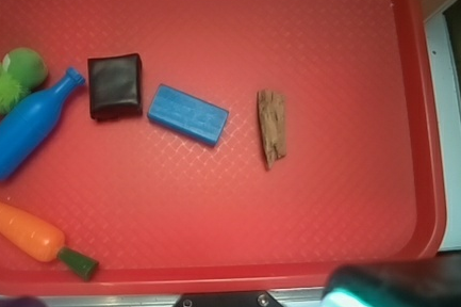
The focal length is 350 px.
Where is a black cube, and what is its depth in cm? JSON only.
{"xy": [114, 85], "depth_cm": 27.8}
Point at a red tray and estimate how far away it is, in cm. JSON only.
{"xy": [193, 242], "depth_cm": 28.8}
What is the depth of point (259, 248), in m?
0.287
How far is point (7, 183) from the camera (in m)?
0.291
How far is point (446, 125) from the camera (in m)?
0.298
